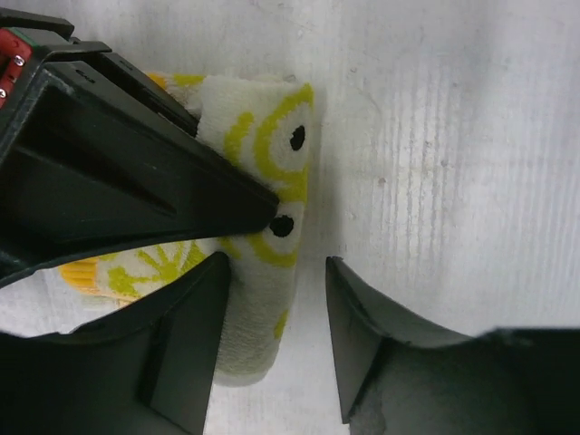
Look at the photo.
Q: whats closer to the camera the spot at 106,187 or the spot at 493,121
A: The spot at 106,187.
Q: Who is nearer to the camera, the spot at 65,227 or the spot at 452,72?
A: The spot at 65,227.
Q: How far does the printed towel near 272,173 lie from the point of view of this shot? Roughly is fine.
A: 137 mm.
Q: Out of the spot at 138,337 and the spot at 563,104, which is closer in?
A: The spot at 138,337.
